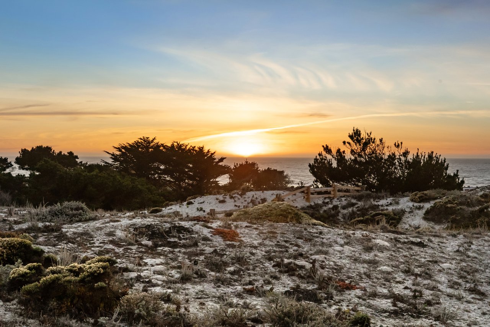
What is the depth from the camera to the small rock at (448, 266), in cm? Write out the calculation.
Edges: (440, 265), (455, 267)
True span parallel to the image plane ≈ 36.0 cm
Span in pixels = √((455 - 440)² + (267 - 265)²) = 15 px
Focal length ≈ 380 px
Depth = focal length · true span / span in pixels = 380 · 36.0 / 15 = 912.0 cm
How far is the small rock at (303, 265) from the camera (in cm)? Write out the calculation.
Edges: (294, 261), (310, 268)
True span parallel to the image plane ≈ 35.3 cm
Span in pixels = √((310 - 294)² + (268 - 261)²) = 17 px
Depth = focal length · true span / span in pixels = 380 · 35.3 / 17 = 789.1 cm
